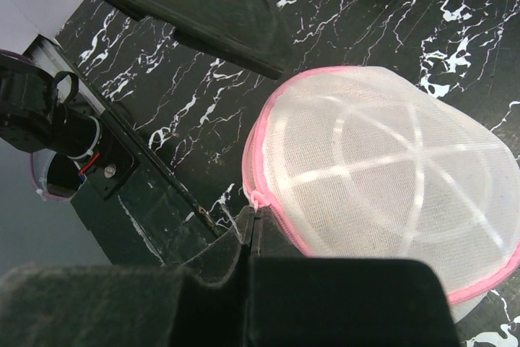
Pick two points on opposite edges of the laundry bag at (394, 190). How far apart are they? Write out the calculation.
Real size ≈ 15.5 cm
Edges: (261, 113), (519, 262)
Size in the image = √((519 − 261)² + (262 − 113)²) = 298 px
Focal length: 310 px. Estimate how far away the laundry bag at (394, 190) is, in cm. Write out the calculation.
Distance = focal length × real size / size in the image = 310 × 15.5 / 298 = 16.1 cm
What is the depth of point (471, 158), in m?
0.16
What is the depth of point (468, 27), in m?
0.29
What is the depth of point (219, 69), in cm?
39.8
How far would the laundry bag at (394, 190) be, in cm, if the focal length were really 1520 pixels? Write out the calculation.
Distance = focal length × real size / size in the image = 1520 × 15.5 / 298 = 79.1 cm
